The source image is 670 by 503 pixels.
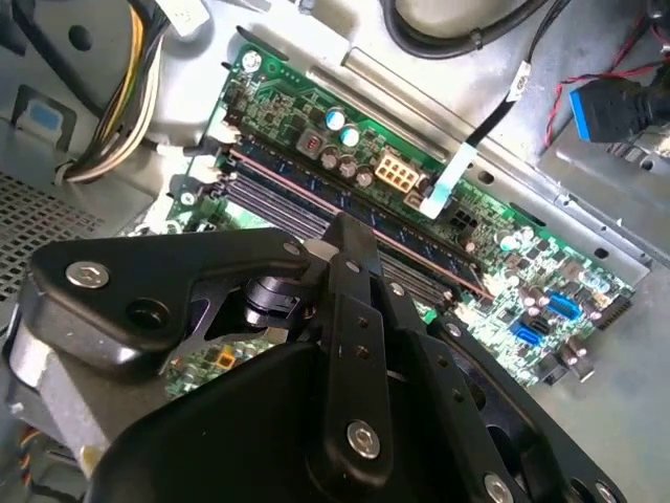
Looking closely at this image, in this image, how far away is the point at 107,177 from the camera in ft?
0.675

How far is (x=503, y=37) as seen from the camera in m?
0.183

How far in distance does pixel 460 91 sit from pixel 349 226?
9.9 cm

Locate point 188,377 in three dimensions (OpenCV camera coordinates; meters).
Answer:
(-0.092, 0.080, 0.260)

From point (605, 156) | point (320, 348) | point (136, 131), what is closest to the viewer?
point (320, 348)

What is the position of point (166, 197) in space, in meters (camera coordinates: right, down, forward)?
(-0.088, -0.028, 0.216)

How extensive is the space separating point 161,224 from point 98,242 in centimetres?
13.5

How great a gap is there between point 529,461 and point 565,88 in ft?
0.570

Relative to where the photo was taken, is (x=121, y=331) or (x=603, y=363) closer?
(x=121, y=331)

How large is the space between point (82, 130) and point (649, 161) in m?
0.243

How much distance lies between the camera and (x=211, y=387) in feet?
0.227

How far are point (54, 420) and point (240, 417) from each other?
1.35 inches

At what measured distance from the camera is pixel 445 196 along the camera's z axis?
18.5 centimetres

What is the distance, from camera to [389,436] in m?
0.066

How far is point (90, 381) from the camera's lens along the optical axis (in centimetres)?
6.4

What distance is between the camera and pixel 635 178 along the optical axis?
14.8 centimetres

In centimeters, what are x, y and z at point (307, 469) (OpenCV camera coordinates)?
(-0.4, 3.3, 6.2)

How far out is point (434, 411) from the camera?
7.7cm

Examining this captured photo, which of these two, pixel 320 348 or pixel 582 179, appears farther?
pixel 582 179

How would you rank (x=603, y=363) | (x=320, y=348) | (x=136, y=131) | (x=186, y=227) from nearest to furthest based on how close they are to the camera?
1. (x=320, y=348)
2. (x=136, y=131)
3. (x=186, y=227)
4. (x=603, y=363)

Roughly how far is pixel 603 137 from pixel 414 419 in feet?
0.467

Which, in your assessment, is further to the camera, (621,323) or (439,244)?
(621,323)

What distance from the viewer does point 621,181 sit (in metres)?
0.154
